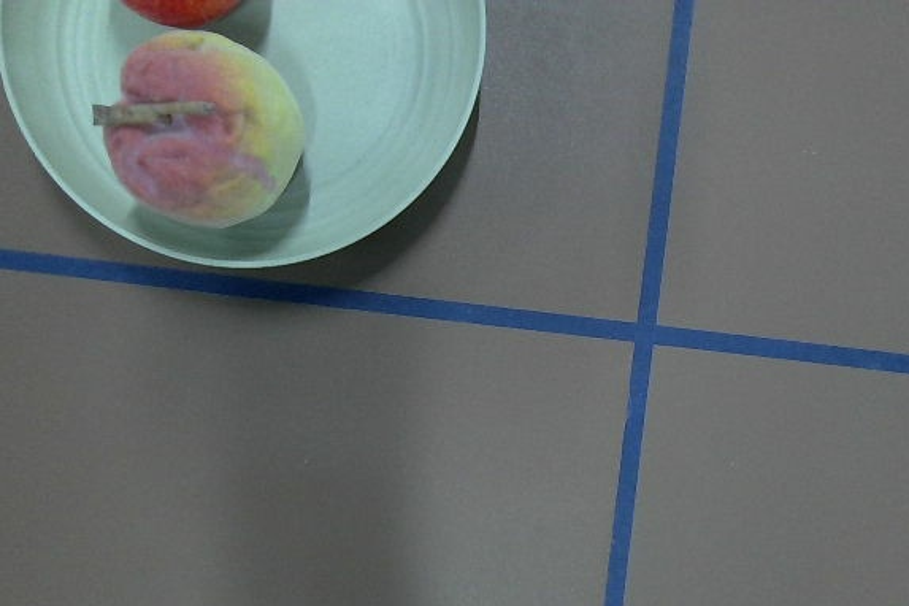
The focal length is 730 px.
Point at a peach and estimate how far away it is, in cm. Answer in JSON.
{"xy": [210, 162], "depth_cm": 29.9}
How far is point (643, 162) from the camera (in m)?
0.386
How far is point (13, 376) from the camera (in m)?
0.370
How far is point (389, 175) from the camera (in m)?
0.363
